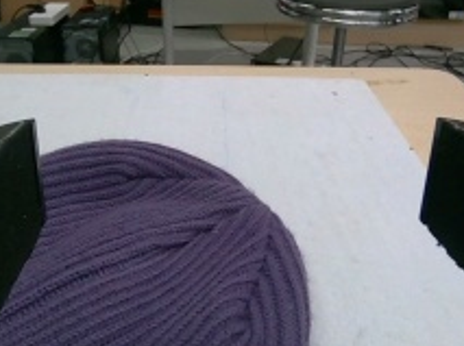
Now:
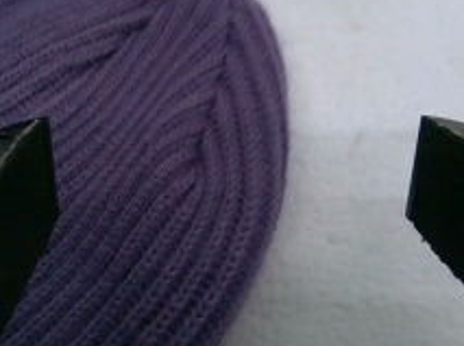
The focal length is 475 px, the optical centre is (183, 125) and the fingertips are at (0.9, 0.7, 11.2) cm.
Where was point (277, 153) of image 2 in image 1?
[303, 322]
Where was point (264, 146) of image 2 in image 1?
[294, 315]
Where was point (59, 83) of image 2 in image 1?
[148, 255]
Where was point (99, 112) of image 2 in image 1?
[174, 278]
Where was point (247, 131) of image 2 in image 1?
[281, 304]
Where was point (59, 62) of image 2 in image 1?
[150, 241]
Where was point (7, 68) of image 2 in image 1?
[114, 238]
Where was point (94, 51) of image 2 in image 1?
[174, 239]
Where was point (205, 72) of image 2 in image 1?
[252, 262]
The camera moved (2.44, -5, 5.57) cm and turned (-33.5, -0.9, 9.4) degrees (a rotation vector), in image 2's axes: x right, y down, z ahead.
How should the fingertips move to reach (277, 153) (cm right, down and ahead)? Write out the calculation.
In image 1: (303, 322)
Lens distortion: small
With the camera's turn undone = (303, 322) rotated by (33.5, 0.9, -9.4) degrees = (312, 12)
Disparity in y = 12 - 153 = -141 px
Pixels from centre = 12 - 125 = -113 px
Depth = (focal length * move down - pixels from centre * move ahead) / disparity = (475 * (-5) - (-113) * 5.57) / (-141) = (-2375 - (-629.41)) / (-141) = -1745.59 / (-141) = 12.4 cm
Right of the camera = (x - centre x) * depth / focal length = (277 - 183) * 12.4 / 475 = 2.5 cm
Down from the camera = (y - centre y) * depth / focal length = (153 - 125) * 12.4 / 475 = 0.7 cm
From the fingertips = (right, down, depth) - fingertips = (2.5, 0.7, 12.4) - (0.9, 0.7, 11.2) = (1.6, 0.0, 1.2) cm
Between the fingers? maybe
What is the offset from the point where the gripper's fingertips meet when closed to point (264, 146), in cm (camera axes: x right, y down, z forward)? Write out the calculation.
In image 1: (294, 315)
Lens distortion: small
With the camera's turn undone = (294, 315) rotated by (33.5, 0.9, -9.4) degrees = (303, 7)
Disparity in y = 7 - 146 = -139 px
Pixels from centre = 7 - 125 = -118 px
Depth = (focal length * move down - pixels from centre * move ahead) / disparity = (475 * (-5) - (-118) * 5.57) / (-139) = (-2375 - (-657.26)) / (-139) = -1717.74 / (-139) = 12.4 cm
Right of the camera = (x - centre x) * depth / focal length = (264 - 183) * 12.4 / 475 = 2.1 cm
Down from the camera = (y - centre y) * depth / focal length = (146 - 125) * 12.4 / 475 = 0.5 cm
From the fingertips = (right, down, depth) - fingertips = (2.1, 0.5, 12.4) - (0.9, 0.7, 11.2) = (1.2, -0.2, 1.2) cm
Between the fingers? maybe
